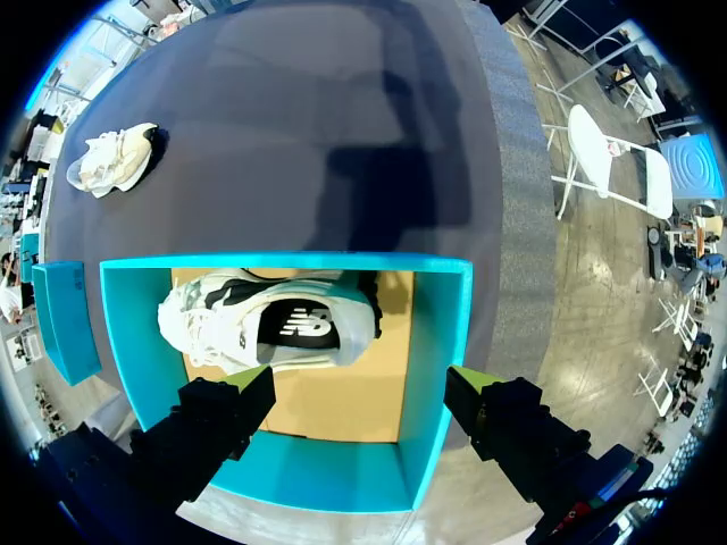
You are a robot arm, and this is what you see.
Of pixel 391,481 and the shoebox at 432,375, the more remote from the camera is pixel 391,481.
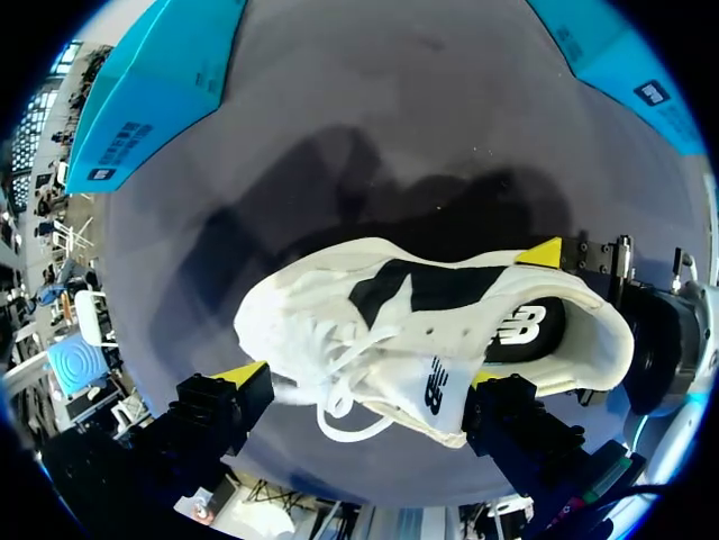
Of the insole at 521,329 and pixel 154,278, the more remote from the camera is pixel 154,278.
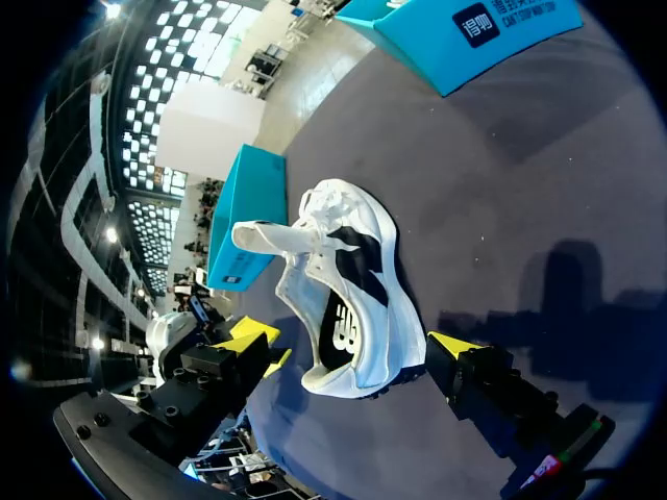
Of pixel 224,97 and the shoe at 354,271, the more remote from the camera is pixel 224,97.
